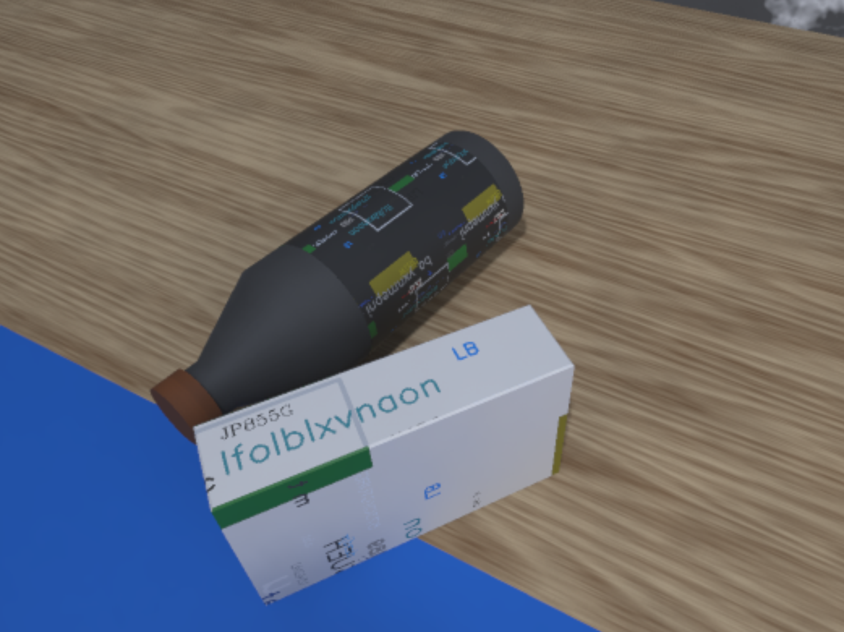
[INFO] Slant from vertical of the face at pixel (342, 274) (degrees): 58
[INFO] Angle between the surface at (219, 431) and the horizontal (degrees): 0
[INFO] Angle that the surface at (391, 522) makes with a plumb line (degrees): 0
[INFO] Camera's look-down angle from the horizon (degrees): 48
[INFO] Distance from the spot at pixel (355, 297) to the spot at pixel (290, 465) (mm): 98
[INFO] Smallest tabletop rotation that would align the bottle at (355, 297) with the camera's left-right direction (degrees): 48
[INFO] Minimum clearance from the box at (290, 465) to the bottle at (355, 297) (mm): 29
